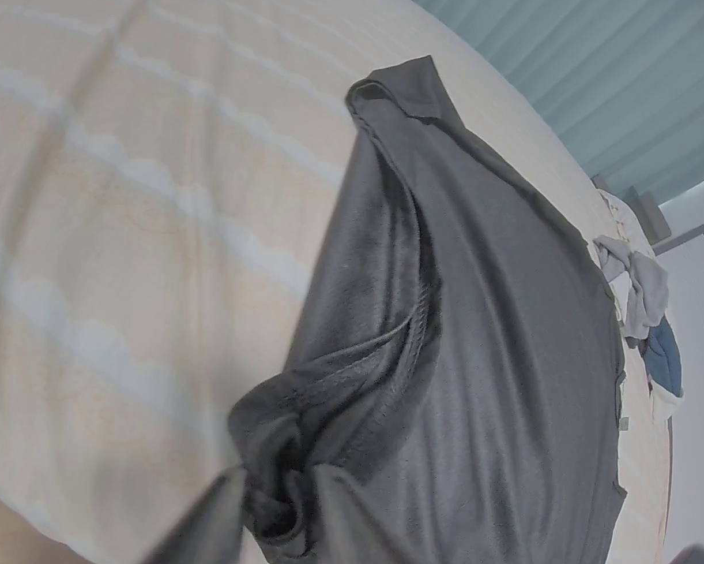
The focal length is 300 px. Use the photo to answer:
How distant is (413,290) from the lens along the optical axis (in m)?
0.173

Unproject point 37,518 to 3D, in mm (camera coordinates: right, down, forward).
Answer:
(-104, 81, 45)

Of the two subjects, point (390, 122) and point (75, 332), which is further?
point (390, 122)

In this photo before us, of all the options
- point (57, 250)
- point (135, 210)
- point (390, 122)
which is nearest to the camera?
point (57, 250)

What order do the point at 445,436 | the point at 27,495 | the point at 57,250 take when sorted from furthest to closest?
the point at 445,436 > the point at 57,250 > the point at 27,495

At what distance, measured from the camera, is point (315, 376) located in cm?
12.0

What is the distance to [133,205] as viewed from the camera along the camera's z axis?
103 mm

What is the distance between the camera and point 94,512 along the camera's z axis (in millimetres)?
57

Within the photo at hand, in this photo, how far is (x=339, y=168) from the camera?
0.184 meters

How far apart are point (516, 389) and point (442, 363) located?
0.299ft

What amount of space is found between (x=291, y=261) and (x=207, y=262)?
3.9 centimetres

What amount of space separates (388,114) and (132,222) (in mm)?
216

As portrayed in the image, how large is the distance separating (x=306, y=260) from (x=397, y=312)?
0.186 feet

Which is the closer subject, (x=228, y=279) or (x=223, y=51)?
(x=228, y=279)

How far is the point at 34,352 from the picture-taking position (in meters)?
0.063

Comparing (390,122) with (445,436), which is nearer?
(445,436)

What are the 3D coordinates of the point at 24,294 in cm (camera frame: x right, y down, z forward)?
(-11.5, 0.1, 6.6)

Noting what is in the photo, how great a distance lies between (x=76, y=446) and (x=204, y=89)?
198mm

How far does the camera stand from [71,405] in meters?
0.065

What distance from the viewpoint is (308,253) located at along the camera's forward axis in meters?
0.143

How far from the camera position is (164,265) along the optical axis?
0.335 ft

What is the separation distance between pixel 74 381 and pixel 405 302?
15.8cm

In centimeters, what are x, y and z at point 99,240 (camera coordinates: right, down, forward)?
(-9.6, -1.9, 9.0)
